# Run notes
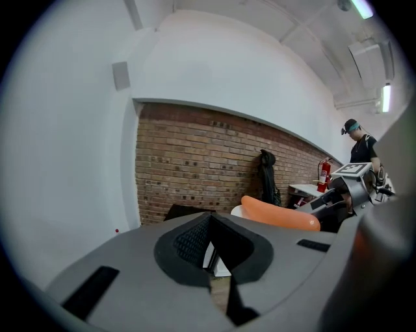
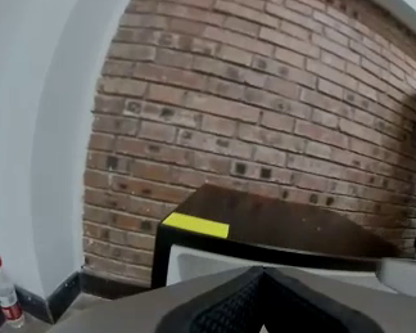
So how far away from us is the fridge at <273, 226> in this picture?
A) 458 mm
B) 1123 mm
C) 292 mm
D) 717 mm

C) 292 mm

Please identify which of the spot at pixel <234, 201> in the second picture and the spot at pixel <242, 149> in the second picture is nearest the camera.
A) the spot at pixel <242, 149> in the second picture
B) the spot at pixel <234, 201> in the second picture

B) the spot at pixel <234, 201> in the second picture

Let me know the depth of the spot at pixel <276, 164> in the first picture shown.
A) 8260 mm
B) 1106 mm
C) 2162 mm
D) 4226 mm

B) 1106 mm

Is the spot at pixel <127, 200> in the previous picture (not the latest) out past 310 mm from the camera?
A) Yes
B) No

A) Yes

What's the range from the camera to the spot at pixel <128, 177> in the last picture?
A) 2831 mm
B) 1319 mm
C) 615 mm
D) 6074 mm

C) 615 mm

